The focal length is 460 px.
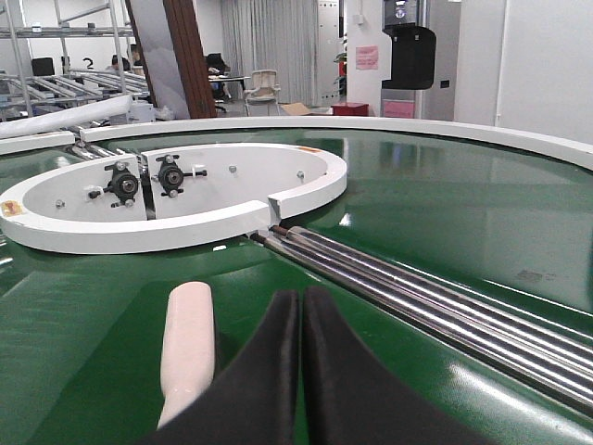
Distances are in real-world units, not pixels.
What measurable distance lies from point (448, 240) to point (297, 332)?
58.2 centimetres

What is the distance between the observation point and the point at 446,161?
1095mm

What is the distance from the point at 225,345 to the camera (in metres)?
0.434

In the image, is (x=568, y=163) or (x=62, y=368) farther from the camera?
(x=568, y=163)

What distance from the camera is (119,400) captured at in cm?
37.0

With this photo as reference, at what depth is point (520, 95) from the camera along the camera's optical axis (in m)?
3.338

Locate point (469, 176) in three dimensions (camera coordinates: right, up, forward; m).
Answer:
(0.356, 0.064, 0.959)

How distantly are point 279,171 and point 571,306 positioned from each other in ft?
2.512

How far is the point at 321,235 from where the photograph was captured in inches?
26.75

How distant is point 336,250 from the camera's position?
24.74 inches

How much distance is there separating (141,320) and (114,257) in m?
0.178

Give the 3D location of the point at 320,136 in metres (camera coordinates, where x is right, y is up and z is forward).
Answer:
(0.076, 0.232, 1.505)

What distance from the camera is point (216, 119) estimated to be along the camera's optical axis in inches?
69.14

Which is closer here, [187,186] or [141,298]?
[141,298]

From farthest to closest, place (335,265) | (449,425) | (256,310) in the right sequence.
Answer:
1. (335,265)
2. (256,310)
3. (449,425)

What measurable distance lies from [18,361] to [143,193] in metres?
0.738

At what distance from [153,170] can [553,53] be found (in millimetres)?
3008

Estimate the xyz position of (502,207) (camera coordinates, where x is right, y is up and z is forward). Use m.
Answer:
(0.338, 0.001, 0.765)

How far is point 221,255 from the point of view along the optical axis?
0.625m

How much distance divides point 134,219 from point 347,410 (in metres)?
1.118

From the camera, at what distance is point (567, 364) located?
38.4cm

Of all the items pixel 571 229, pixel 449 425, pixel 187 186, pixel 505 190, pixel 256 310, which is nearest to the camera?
pixel 449 425

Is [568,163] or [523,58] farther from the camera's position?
[523,58]
